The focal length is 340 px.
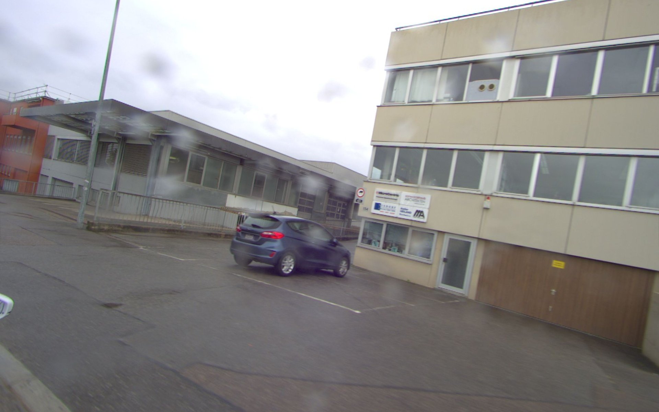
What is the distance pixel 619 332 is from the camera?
9.64 meters

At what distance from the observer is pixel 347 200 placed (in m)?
36.7

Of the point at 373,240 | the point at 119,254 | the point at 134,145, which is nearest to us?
the point at 119,254

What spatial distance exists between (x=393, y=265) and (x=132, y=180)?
17.4 m

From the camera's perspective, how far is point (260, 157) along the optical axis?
2157 cm

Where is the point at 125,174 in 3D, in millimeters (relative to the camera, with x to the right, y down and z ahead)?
(-13488, -2589, 22168)

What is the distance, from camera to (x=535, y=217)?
36.2 feet

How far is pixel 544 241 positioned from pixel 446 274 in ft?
11.1

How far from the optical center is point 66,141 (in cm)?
2956

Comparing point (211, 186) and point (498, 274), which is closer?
point (498, 274)

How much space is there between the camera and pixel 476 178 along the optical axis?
18500 millimetres

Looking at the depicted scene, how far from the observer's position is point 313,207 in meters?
31.9

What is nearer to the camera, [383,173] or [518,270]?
[518,270]

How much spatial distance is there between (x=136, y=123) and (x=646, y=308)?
21356 millimetres

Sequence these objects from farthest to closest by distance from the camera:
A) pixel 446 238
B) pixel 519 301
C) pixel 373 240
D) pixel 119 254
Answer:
pixel 373 240, pixel 446 238, pixel 519 301, pixel 119 254

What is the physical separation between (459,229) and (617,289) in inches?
185

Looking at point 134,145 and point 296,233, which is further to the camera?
point 134,145

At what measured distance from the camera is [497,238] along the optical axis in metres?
11.6

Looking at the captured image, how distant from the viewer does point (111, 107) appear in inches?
571

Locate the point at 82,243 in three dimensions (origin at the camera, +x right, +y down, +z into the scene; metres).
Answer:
(-6.24, 0.69, 8.52)

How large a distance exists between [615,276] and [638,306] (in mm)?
887

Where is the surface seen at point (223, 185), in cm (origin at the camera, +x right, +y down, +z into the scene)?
(-744, -201, 2349)

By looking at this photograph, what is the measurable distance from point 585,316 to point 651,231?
2.88 metres
